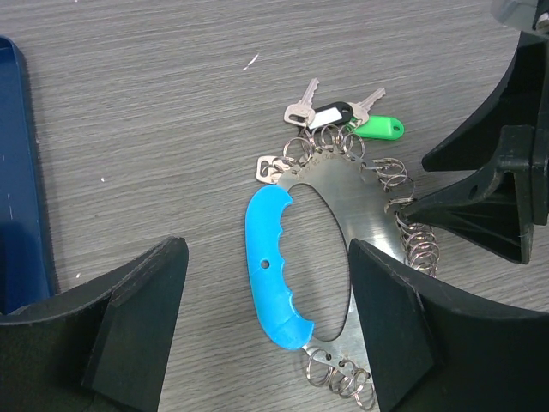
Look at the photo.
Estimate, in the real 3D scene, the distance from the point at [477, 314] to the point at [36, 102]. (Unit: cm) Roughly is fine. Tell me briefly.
33 centimeters

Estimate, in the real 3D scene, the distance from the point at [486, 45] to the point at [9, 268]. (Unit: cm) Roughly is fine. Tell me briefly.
44 centimeters

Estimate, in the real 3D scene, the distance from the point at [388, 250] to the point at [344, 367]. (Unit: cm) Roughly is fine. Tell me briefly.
9 centimeters

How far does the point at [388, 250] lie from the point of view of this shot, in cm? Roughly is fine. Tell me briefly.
Around 25 centimeters.

